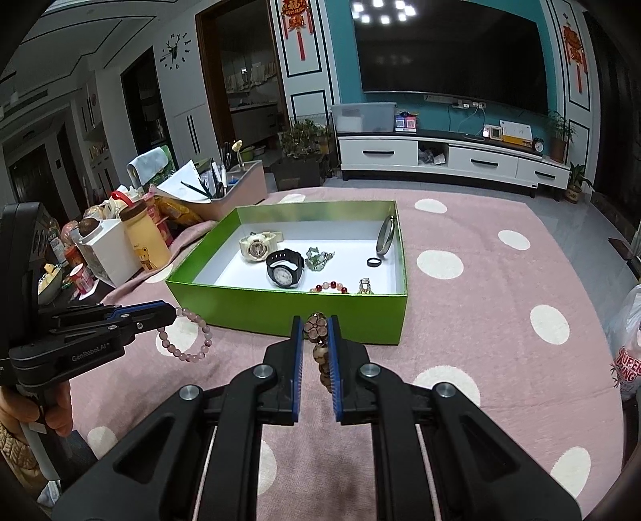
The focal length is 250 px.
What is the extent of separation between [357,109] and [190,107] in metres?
1.962

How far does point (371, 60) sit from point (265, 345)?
2.106 meters

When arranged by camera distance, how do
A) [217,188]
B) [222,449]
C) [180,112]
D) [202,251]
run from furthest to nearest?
[180,112] → [217,188] → [202,251] → [222,449]

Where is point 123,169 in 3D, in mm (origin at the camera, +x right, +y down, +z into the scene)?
(-2802, -1318, 2585)

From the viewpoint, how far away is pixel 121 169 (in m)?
2.543

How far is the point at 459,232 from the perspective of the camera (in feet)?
1.278

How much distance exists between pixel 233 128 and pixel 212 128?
12.09 inches

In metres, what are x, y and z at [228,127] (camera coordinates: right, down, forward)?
(-1.021, -1.532, 2.413)

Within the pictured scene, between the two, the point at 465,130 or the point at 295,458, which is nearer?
the point at 295,458

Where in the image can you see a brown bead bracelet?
(321, 353)

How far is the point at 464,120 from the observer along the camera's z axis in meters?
1.525

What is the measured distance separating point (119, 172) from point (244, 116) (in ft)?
6.578

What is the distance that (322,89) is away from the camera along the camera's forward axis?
1740 millimetres

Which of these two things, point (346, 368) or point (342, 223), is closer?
point (346, 368)

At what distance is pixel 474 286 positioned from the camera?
0.285 meters

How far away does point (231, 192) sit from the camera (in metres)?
0.521

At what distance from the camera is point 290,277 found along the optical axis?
323mm

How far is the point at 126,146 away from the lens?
2.513 meters
